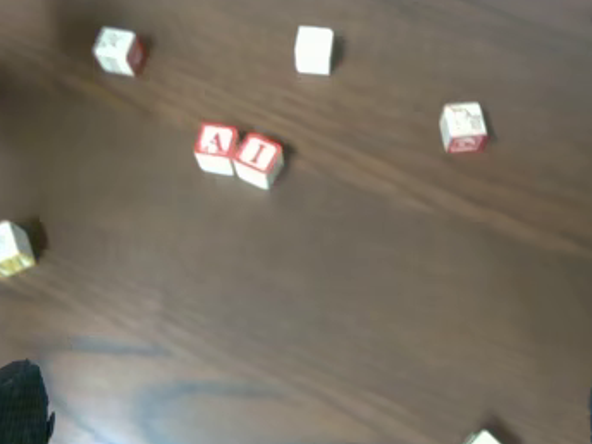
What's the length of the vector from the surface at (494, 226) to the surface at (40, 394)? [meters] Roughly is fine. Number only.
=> 0.41
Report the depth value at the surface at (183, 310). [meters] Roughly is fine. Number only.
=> 0.44
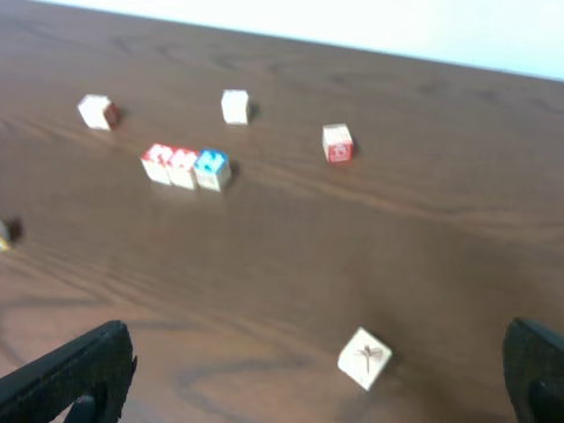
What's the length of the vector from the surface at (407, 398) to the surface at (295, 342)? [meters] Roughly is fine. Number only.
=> 0.10
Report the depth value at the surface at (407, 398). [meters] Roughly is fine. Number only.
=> 0.30
